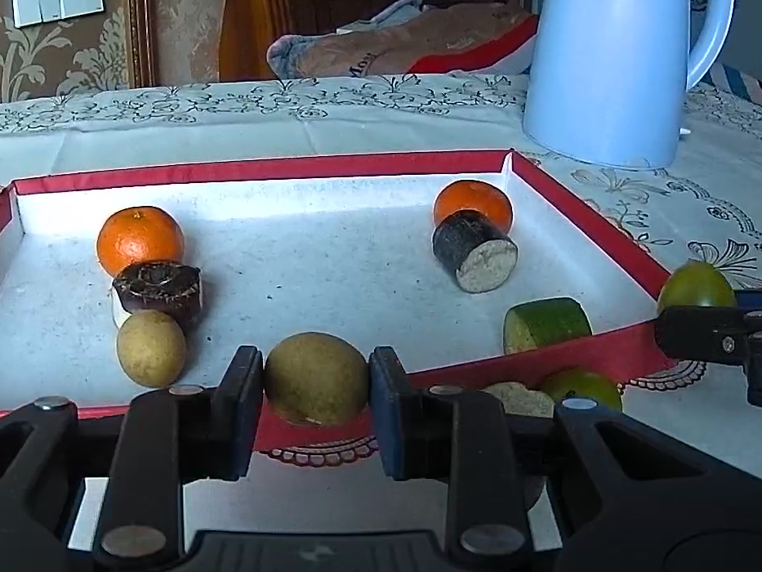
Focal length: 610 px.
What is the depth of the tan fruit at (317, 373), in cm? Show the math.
True span: about 2.4 cm
Endpoints: (317, 332), (317, 427)
Span in pixels = 427 - 332 = 95 px
Depth = focal length * true span / span in pixels = 610 * 2.4 / 95 = 15.4 cm
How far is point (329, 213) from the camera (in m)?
0.365
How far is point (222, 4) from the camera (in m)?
1.301
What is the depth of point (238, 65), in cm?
128.8
